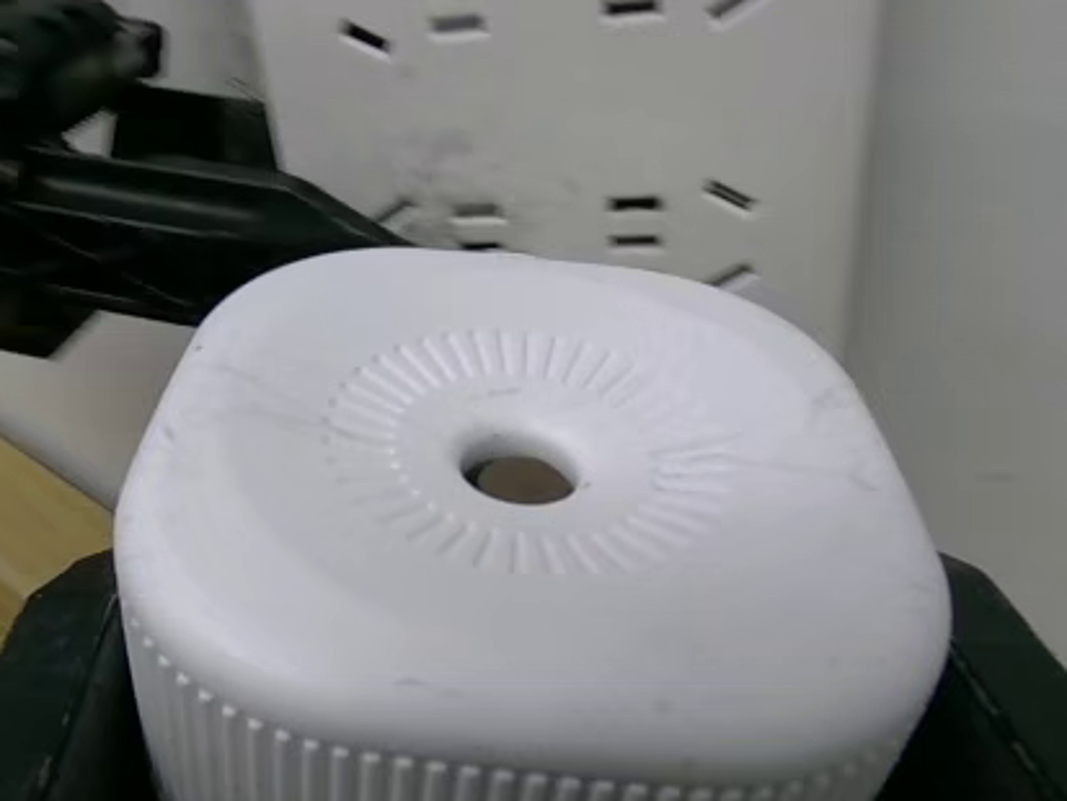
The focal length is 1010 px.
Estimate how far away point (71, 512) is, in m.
0.442
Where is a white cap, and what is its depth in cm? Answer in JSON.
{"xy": [520, 773], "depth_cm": 5.9}
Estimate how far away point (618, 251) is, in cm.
15.5
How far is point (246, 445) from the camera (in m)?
0.072
